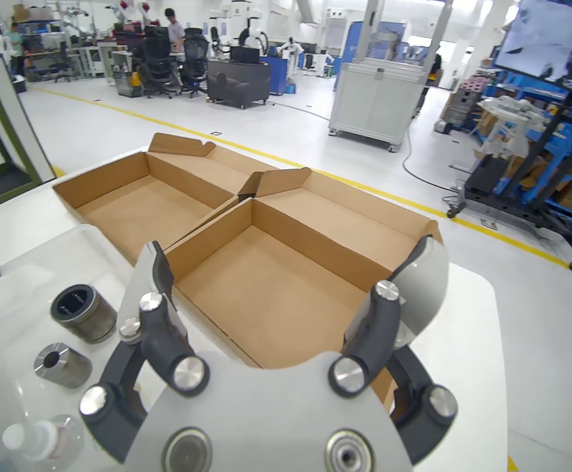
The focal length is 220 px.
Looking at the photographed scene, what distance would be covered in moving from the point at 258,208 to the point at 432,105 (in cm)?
596.9

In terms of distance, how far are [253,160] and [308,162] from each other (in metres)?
1.500

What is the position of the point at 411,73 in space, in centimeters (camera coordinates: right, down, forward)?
(123.1, -142.1, 184.8)

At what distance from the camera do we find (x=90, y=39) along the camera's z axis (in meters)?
3.702

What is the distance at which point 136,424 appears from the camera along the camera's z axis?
59mm

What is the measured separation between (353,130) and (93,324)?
268.5cm

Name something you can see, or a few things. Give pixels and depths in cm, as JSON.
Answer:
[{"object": "bearing", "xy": [82, 313], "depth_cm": 23.4}]

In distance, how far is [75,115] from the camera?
259.3 cm

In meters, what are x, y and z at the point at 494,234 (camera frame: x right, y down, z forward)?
(1.602, 0.045, 1.463)

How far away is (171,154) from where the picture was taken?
578mm

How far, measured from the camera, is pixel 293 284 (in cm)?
36.2

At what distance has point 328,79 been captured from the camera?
483.0cm

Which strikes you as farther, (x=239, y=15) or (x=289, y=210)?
(x=239, y=15)

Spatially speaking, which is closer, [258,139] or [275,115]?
[258,139]

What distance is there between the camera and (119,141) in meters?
2.111

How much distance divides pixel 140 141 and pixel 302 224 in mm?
2418

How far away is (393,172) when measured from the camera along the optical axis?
6.767ft

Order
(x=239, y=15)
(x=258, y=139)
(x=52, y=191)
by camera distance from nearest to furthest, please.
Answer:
(x=52, y=191) < (x=258, y=139) < (x=239, y=15)
